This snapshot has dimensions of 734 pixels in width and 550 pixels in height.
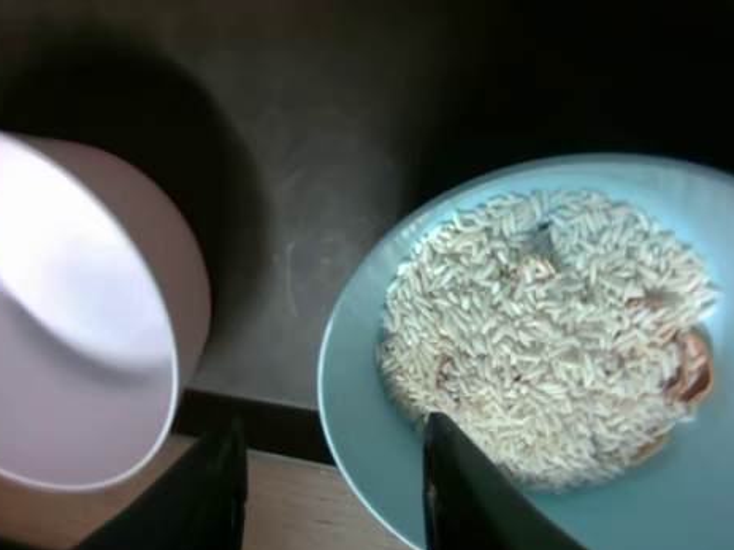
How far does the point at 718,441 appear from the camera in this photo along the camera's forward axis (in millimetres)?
146

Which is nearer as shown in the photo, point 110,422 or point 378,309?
point 378,309

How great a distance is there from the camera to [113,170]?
146mm

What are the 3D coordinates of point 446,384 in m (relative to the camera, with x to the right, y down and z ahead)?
(0.024, 0.034, 0.162)

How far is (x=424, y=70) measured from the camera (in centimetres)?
14.5

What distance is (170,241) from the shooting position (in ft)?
0.495

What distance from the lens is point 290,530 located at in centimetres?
21.9

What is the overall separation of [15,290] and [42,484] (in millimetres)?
77

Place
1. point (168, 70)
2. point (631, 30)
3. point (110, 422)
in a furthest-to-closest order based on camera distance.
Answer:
point (110, 422), point (168, 70), point (631, 30)

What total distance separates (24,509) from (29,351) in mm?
111

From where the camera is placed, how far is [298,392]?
7.50 inches

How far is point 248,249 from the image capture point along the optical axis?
0.568 ft

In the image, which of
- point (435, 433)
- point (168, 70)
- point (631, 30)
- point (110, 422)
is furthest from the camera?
point (110, 422)

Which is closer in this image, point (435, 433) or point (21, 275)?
point (435, 433)

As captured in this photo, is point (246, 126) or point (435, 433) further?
point (246, 126)

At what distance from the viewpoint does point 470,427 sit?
0.545 feet

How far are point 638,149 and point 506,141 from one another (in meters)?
0.034

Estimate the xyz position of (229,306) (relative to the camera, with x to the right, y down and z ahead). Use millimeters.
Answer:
(-50, 11, 182)

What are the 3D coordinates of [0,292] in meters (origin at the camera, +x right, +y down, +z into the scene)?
(-0.144, 0.007, 0.190)

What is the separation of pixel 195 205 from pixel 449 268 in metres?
0.087

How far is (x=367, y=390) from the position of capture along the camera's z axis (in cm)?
15.4

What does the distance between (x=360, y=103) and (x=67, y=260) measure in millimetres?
122

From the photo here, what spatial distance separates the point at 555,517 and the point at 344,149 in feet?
0.425
